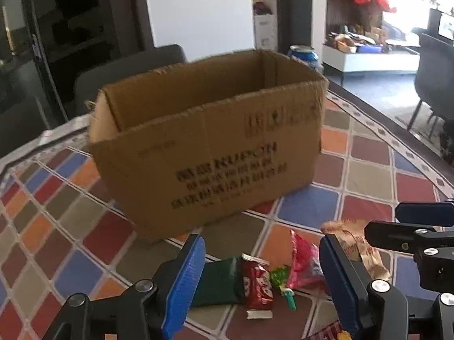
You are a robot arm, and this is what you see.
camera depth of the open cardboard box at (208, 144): 20.9 centimeters
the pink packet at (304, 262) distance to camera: 20.6 centimeters
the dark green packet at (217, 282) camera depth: 22.4 centimeters
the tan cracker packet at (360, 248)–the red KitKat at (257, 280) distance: 9.9 centimeters
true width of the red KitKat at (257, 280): 2.5 centimeters
